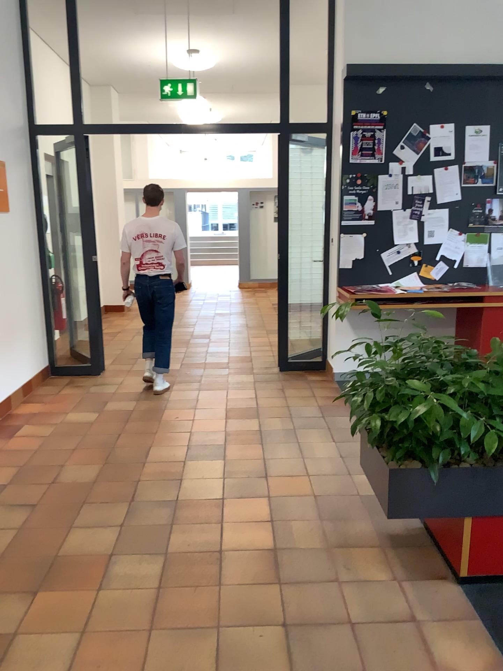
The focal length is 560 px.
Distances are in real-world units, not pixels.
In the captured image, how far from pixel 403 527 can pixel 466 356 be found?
2.90ft

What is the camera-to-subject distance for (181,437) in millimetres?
3881

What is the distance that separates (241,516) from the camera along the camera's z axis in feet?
9.39

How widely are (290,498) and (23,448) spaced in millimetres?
1877

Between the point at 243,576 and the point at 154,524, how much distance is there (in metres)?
0.62

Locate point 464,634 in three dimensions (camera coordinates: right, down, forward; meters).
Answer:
(0.78, 1.12, 2.04)

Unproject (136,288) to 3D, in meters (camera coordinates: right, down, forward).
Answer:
(-0.99, -0.34, 4.84)

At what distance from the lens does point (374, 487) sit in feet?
7.97

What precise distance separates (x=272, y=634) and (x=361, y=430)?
0.85 metres

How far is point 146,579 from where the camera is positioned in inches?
93.4

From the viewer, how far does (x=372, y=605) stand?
2.20 metres

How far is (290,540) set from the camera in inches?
104

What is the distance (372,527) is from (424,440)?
72 centimetres

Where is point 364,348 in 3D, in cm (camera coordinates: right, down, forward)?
(54, 10, 265)

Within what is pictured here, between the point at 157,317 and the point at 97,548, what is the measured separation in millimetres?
2490

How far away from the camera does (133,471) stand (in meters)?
3.38

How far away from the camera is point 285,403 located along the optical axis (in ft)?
14.8

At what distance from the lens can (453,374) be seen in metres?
2.28
